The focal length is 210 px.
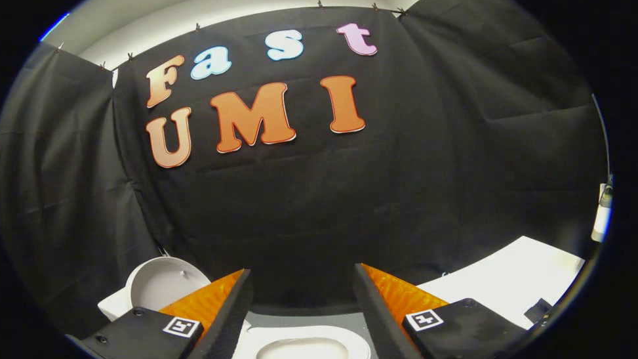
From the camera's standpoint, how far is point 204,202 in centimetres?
98.7

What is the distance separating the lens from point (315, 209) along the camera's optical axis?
38.69 inches

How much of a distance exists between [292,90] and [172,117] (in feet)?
2.273

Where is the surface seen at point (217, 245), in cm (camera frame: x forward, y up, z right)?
(101.9, -40.7, -54.5)

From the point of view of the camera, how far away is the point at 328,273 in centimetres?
101.4

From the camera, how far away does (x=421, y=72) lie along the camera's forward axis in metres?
0.930

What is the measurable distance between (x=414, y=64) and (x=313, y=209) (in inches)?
41.03

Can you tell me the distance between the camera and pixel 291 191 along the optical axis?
976 millimetres

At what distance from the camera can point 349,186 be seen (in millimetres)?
975

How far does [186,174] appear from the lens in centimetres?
97.4

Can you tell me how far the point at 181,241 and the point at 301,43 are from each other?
58.19 inches

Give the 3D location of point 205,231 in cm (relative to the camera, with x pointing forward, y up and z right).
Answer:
(101.0, -31.9, -60.6)

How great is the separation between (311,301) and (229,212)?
29.04 inches

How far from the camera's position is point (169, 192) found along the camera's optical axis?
0.988 m

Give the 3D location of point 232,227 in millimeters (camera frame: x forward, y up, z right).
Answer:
(1000, -278, -435)

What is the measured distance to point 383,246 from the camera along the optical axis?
989 millimetres

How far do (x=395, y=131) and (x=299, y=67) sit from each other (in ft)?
1.965

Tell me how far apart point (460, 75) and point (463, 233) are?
3.130 ft
